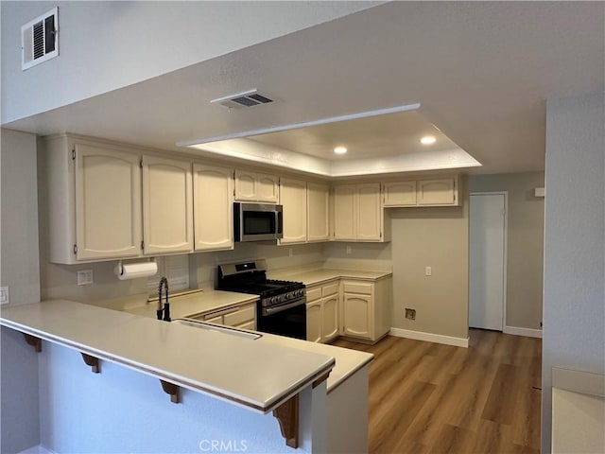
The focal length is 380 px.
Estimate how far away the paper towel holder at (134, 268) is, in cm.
280.3
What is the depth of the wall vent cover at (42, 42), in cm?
203.3
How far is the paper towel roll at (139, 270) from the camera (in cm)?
285.0
